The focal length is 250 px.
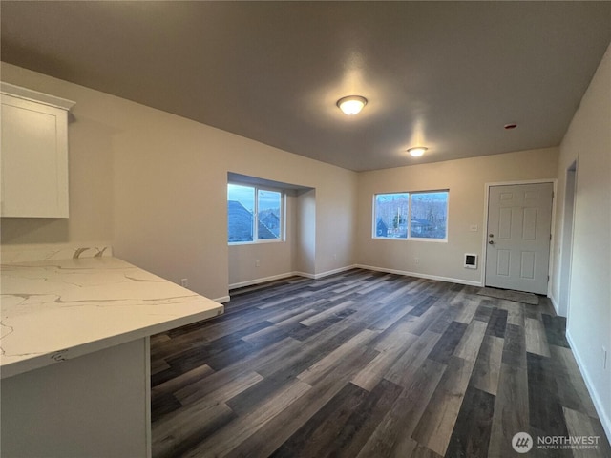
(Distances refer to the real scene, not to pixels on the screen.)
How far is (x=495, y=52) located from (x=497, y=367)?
2595 mm

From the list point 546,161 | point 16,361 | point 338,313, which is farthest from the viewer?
point 546,161

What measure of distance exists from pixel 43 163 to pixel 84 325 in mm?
2017

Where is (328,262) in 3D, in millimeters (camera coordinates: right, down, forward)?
(541, 784, 5781)

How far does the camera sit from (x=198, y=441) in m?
1.46

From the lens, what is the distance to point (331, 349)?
2.48 metres

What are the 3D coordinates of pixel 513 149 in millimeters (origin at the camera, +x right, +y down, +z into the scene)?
(3575, -1372, 4305)

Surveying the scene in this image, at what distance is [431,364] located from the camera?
88.0 inches

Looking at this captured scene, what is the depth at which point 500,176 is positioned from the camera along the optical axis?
15.0 feet

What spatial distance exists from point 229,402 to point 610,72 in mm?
3532

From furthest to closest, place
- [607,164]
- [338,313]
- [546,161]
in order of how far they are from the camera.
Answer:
[546,161] > [338,313] > [607,164]

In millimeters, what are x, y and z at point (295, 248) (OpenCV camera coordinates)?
(-232, 452, 5777)

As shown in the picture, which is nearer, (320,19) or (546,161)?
(320,19)

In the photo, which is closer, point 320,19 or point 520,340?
point 320,19

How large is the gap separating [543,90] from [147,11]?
11.2 feet

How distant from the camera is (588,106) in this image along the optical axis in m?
2.31

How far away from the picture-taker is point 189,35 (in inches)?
71.2

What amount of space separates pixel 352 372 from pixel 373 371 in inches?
7.2

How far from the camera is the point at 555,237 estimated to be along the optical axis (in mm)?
4051

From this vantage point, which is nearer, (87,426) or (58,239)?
(87,426)

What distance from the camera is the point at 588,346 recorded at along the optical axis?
1977mm

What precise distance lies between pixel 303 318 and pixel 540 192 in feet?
14.9

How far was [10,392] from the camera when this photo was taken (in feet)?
2.50
